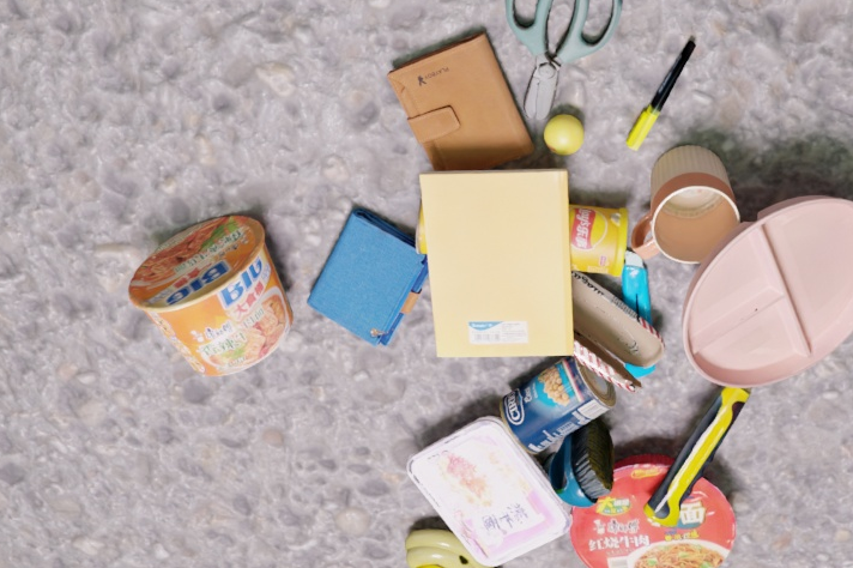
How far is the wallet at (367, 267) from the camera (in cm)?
118.8
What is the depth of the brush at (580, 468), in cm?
121.9
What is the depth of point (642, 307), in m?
1.189
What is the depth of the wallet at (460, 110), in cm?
109.4
